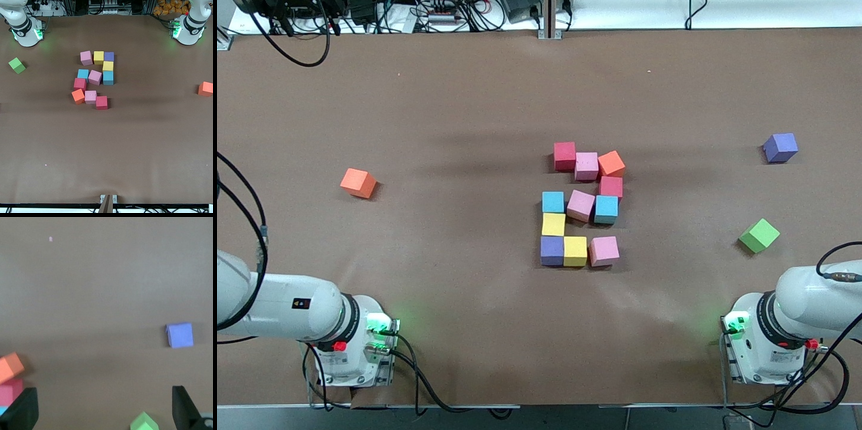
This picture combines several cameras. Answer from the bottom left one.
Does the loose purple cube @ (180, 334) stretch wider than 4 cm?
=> yep
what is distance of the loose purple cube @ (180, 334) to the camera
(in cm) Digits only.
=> 62.0
